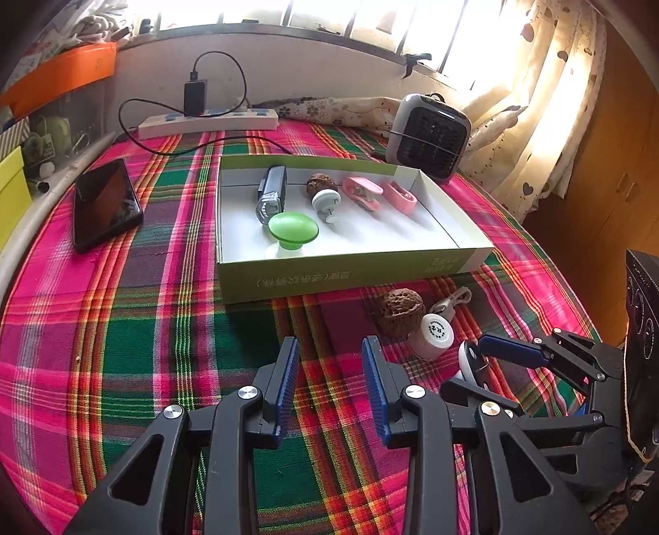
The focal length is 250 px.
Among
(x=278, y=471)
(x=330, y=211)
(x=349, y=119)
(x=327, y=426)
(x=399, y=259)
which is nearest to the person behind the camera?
(x=278, y=471)

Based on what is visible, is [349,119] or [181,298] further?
[349,119]

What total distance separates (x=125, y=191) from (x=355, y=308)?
0.247 metres

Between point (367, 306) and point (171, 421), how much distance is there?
0.139 metres

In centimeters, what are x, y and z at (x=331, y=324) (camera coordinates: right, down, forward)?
(0.1, 2.8, 15.7)

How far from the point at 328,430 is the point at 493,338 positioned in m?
0.133

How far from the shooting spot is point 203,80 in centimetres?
29.0

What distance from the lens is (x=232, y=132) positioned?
1.144ft

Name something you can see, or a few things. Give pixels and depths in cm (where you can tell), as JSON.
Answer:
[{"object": "phone", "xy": [105, 204]}, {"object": "power strip", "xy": [208, 119], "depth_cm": 32.8}, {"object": "green-and-white open box", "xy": [350, 276], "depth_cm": 16.4}, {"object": "plaid cloth", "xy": [124, 329], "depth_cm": 11.6}, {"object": "small heater", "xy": [428, 136], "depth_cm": 30.8}, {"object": "green knob", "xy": [293, 230], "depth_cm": 15.6}]

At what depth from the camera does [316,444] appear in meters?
0.107

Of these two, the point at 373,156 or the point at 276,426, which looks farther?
the point at 373,156

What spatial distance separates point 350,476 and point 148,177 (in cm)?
33.0

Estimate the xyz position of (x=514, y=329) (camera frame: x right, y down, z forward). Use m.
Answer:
(0.178, 0.048, 0.194)

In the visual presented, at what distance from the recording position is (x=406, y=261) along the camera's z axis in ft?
0.565

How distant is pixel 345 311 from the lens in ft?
0.544

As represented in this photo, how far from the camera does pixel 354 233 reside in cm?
22.2

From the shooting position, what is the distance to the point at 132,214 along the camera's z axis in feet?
0.548

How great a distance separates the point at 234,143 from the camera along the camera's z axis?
31.5 centimetres
